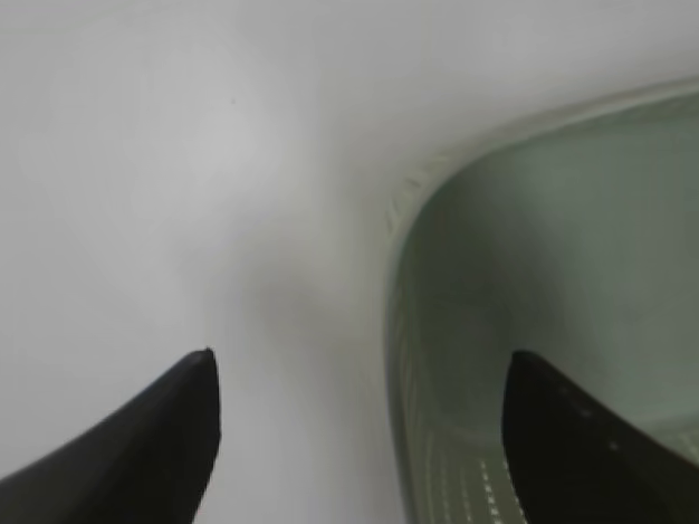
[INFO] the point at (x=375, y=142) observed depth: 0.204 meters
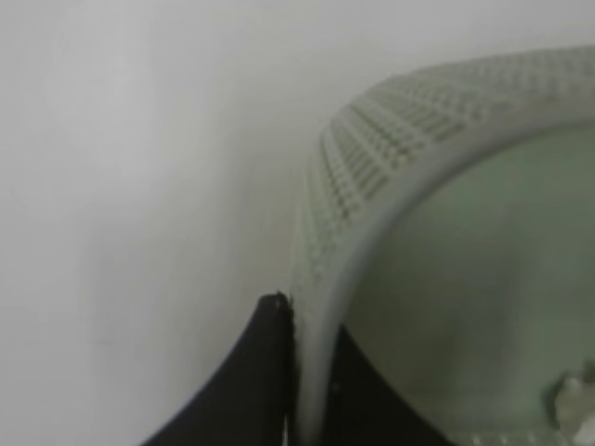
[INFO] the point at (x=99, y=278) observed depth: 0.204 meters
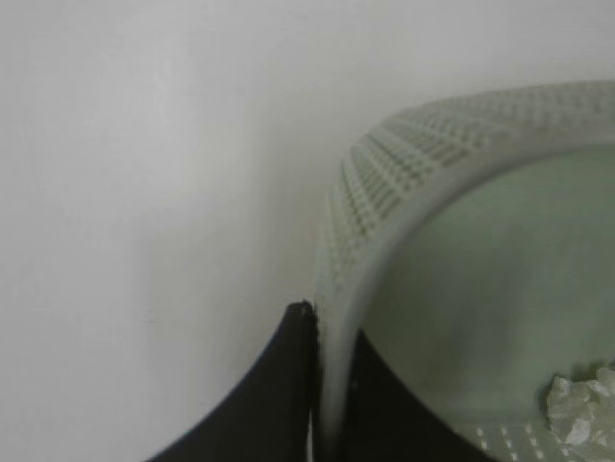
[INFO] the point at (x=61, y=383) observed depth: 0.208 meters
